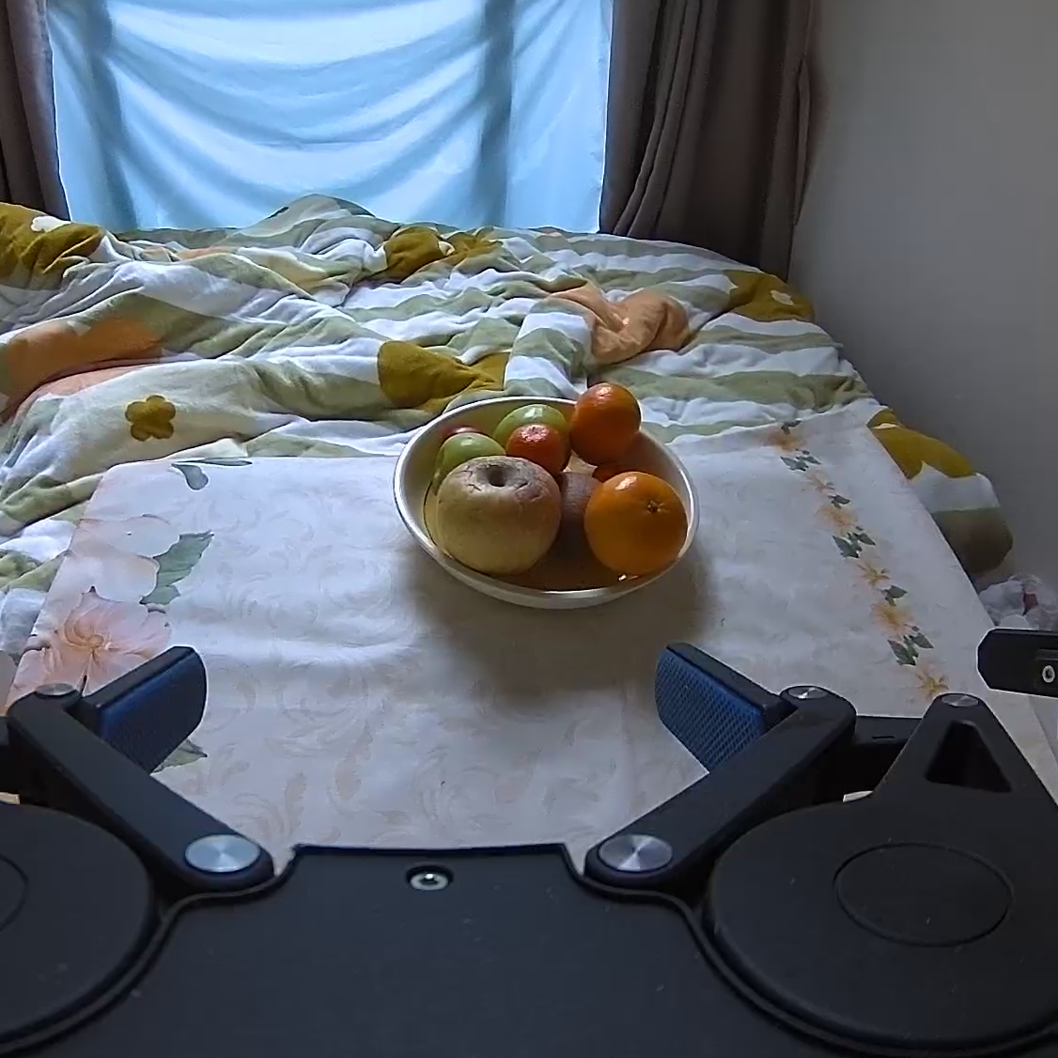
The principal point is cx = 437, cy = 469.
[request] Camera-frame coordinates of the large yellowish apple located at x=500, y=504 (x forward, y left, z up), in cm?
[reply] (36.6, -3.7, -0.6)
